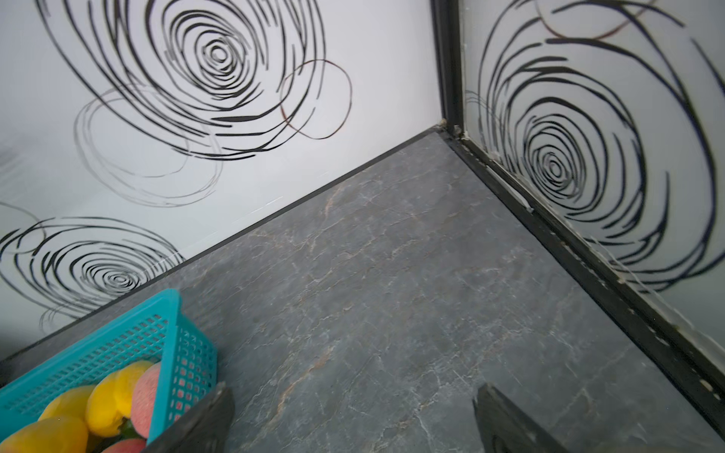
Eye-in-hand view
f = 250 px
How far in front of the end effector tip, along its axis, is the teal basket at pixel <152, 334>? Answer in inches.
7.1
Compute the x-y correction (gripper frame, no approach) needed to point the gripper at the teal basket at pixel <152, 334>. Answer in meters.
0.277 left; 0.187 down
